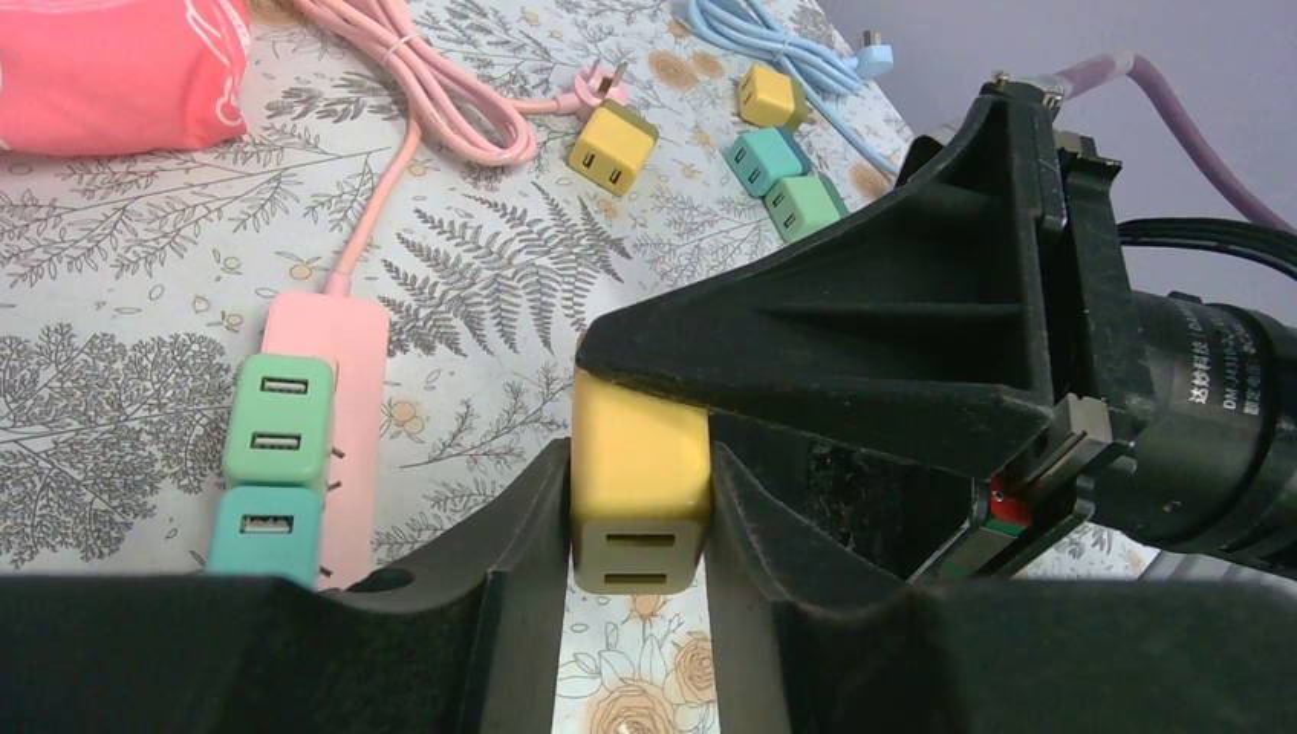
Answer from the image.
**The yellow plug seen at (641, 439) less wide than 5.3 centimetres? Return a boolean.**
true

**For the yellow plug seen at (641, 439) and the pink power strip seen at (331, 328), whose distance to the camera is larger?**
pink power strip

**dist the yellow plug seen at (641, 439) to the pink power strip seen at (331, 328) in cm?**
18.5

